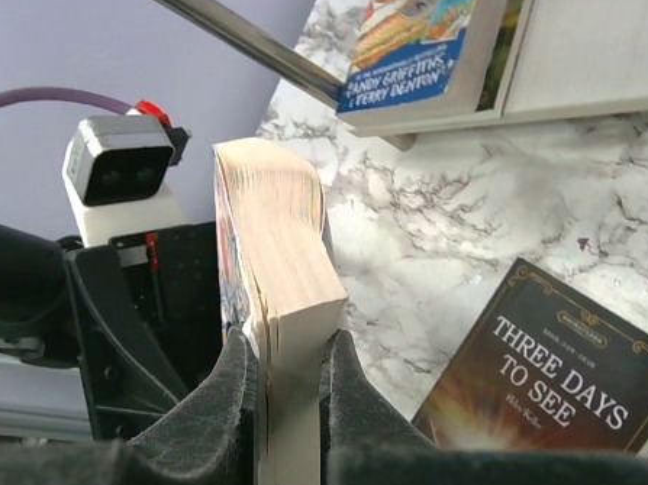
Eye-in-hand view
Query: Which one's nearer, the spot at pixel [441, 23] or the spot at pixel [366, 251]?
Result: the spot at pixel [441, 23]
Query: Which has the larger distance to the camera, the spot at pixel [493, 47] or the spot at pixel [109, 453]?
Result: the spot at pixel [493, 47]
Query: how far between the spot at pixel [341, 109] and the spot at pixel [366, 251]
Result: roughly 143 mm
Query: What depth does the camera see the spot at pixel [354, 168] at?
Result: roughly 608 mm
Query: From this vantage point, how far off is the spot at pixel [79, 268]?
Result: roughly 255 mm
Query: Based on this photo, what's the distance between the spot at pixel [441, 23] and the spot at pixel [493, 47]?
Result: roughly 41 mm
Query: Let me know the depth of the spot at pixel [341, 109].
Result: roughly 480 mm
